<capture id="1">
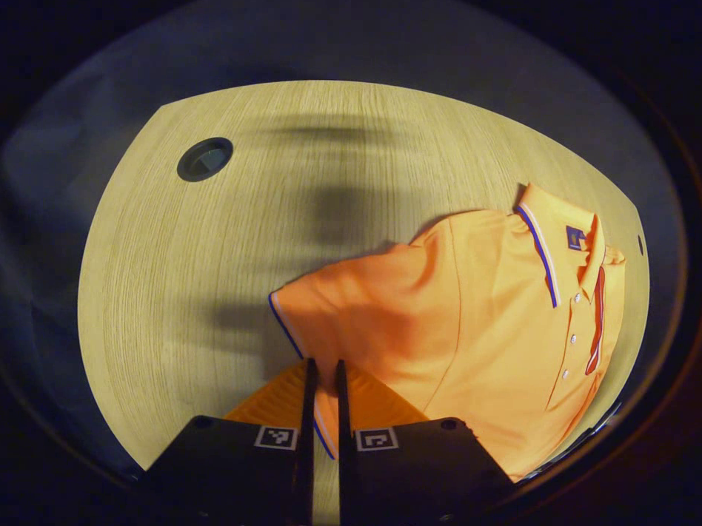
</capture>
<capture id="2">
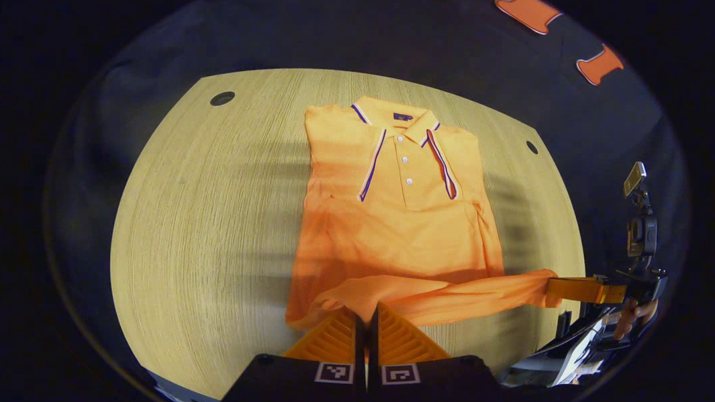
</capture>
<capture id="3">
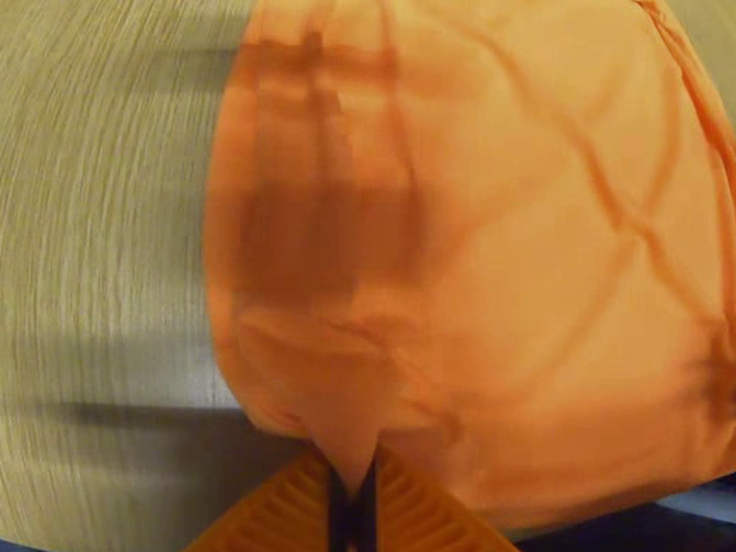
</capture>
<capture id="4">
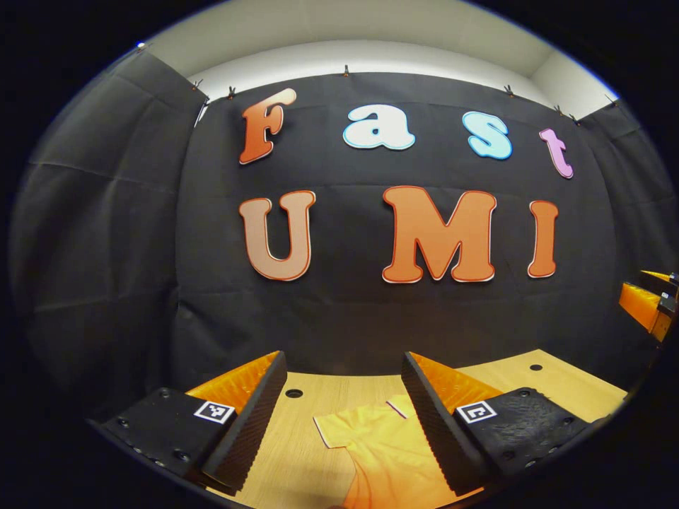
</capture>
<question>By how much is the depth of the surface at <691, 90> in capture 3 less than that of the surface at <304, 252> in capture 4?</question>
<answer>452 mm</answer>
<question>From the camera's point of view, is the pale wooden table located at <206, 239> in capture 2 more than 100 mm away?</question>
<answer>yep</answer>
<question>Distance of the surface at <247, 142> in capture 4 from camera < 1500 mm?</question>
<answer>yep</answer>
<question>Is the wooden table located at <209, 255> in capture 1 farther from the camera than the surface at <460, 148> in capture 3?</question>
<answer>nope</answer>
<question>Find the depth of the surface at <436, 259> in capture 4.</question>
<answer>636 mm</answer>
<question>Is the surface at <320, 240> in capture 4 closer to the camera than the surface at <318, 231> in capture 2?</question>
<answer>nope</answer>
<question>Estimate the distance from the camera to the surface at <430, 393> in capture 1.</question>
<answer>138 mm</answer>
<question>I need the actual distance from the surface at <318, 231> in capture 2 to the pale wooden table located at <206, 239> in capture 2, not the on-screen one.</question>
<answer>165 mm</answer>
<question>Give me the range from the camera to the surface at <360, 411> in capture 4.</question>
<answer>467 mm</answer>
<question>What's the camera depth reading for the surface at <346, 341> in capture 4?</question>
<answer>700 mm</answer>
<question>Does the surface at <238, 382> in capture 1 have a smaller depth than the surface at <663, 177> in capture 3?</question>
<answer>yep</answer>
